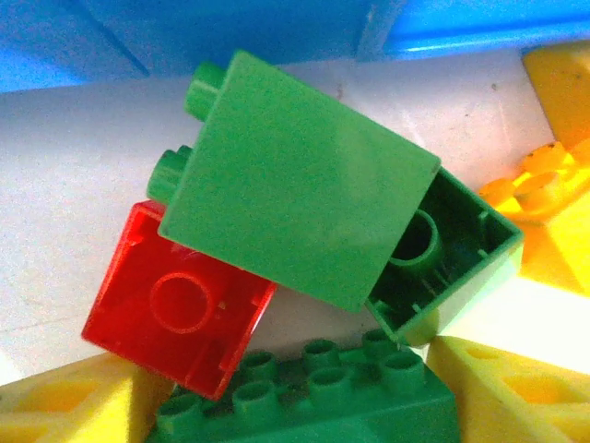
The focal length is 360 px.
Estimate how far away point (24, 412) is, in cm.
6.1
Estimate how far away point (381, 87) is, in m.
0.098
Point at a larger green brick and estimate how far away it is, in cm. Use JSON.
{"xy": [295, 217], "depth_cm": 6.6}
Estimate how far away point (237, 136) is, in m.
0.063
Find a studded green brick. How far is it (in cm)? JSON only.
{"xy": [313, 397], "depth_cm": 6.9}
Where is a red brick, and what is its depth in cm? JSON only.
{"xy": [180, 309], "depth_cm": 7.6}
